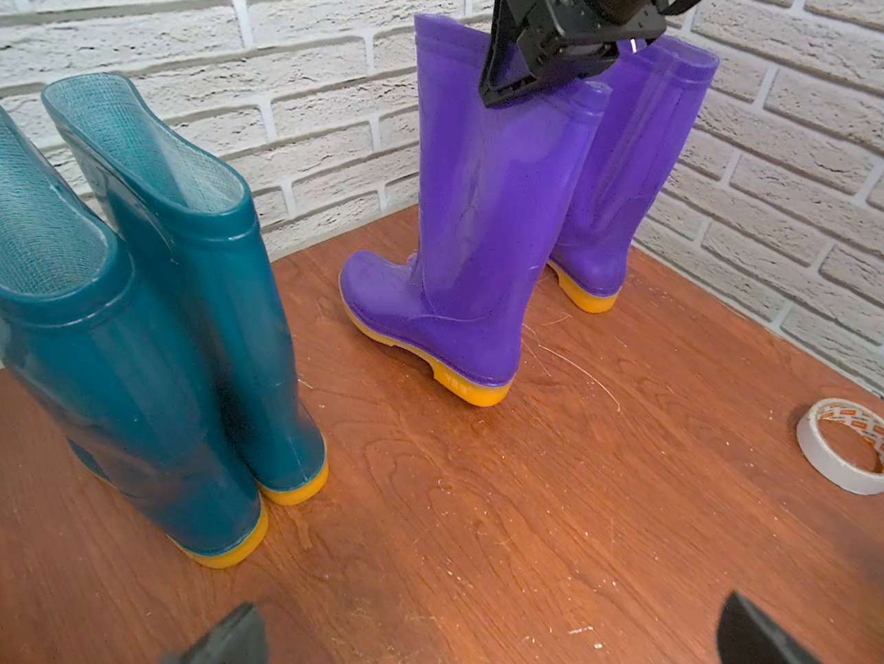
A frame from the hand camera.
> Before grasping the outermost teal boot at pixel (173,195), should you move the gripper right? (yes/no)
No.
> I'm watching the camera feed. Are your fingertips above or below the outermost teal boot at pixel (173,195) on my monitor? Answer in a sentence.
In the picture, the fingertips are below the outermost teal boot at pixel (173,195).
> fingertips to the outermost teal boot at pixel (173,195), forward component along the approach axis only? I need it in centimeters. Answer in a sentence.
To be level with the outermost teal boot at pixel (173,195), the gripper must still advance 15.9 cm.
